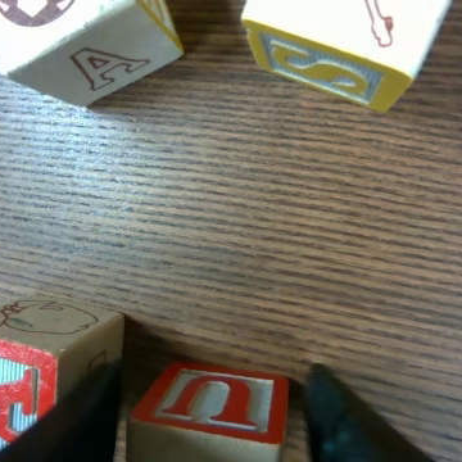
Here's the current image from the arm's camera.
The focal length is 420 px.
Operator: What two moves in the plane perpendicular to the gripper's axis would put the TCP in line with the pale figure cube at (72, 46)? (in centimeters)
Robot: Left 2.6 centimetres, then up 7.0 centimetres.
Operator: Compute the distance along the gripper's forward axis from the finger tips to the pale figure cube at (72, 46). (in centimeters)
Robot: About 1.3 centimetres.
